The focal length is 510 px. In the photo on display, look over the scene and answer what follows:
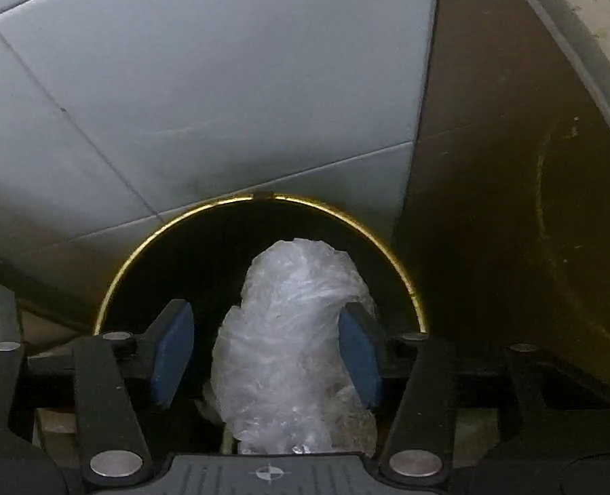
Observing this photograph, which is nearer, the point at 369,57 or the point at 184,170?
the point at 369,57

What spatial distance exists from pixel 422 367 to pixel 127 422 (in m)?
0.05

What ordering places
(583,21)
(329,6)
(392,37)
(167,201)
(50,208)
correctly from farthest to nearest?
(167,201), (50,208), (392,37), (329,6), (583,21)

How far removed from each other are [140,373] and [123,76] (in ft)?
0.71

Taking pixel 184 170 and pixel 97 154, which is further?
pixel 184 170

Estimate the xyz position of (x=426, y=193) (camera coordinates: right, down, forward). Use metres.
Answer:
(0.104, -0.045, 0.423)

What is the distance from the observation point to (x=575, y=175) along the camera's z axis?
0.580 ft

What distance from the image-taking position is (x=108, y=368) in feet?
0.27

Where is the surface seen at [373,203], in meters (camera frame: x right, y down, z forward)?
(0.068, -0.043, 0.500)

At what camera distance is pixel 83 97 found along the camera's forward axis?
26.2 centimetres

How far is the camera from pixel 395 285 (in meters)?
0.34

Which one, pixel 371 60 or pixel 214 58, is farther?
pixel 371 60

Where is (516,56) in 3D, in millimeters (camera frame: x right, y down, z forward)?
(91, -78, 190)

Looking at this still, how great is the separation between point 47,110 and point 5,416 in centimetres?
25.0

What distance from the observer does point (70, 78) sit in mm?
246

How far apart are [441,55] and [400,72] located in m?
0.04

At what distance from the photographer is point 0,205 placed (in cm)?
33.5

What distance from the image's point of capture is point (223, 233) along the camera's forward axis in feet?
1.26

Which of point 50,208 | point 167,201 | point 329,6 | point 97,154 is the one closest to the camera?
point 329,6

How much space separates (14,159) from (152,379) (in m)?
0.27

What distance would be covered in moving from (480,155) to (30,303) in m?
0.43

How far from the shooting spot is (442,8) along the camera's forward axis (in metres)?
0.25

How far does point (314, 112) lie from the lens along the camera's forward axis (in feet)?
1.11
